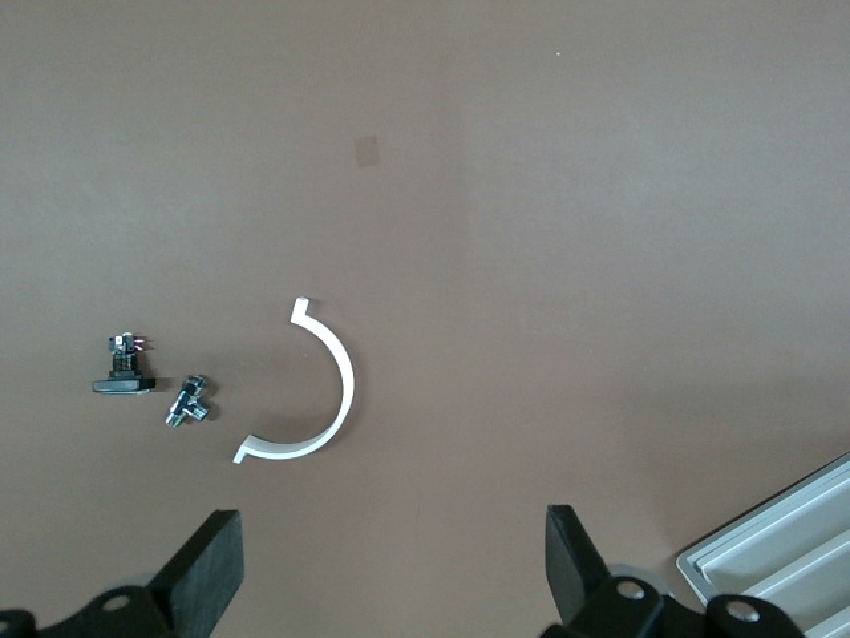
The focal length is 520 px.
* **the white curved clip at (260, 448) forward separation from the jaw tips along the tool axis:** 0.386 m
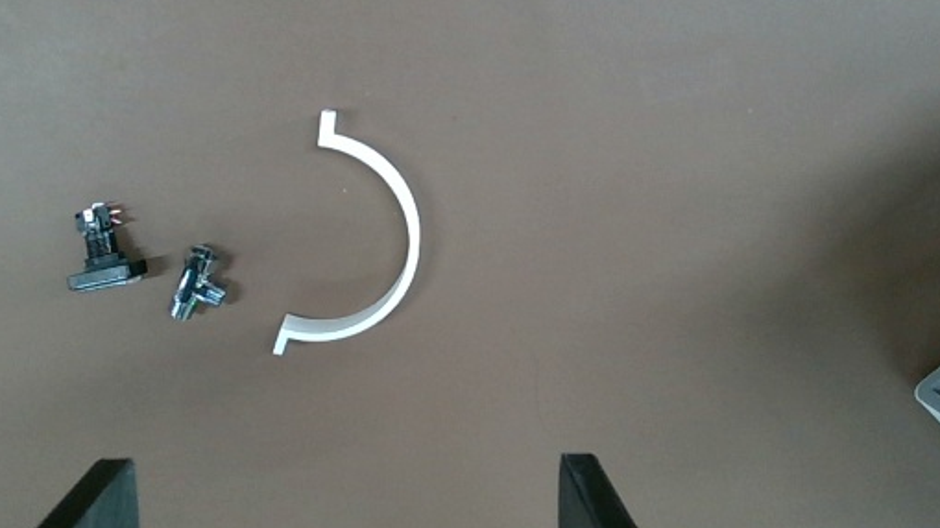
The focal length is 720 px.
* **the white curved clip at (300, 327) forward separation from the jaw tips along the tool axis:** 0.390 m
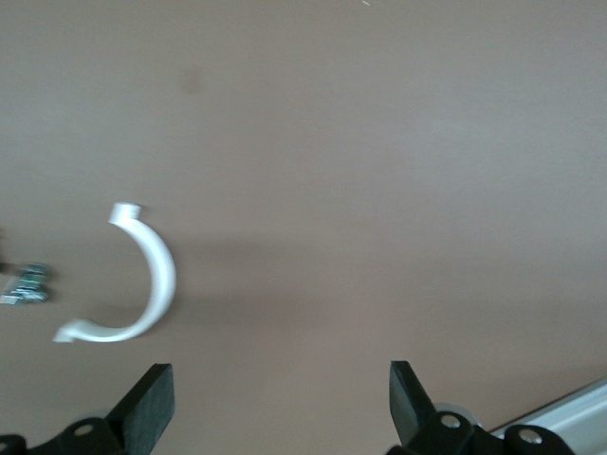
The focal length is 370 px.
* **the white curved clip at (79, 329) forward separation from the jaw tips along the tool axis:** 0.286 m
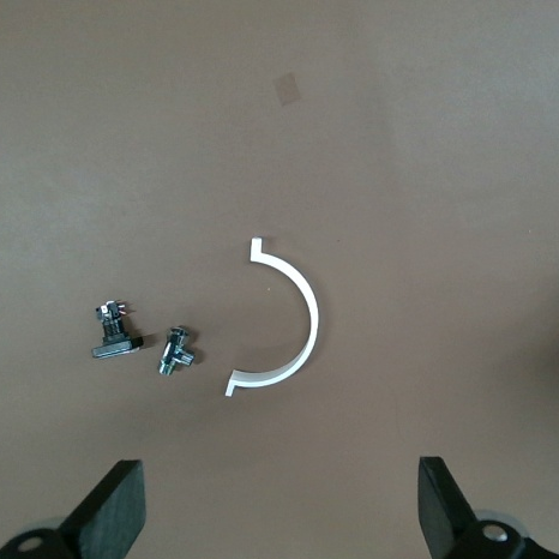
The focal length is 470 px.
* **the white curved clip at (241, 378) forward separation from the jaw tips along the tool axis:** 0.392 m
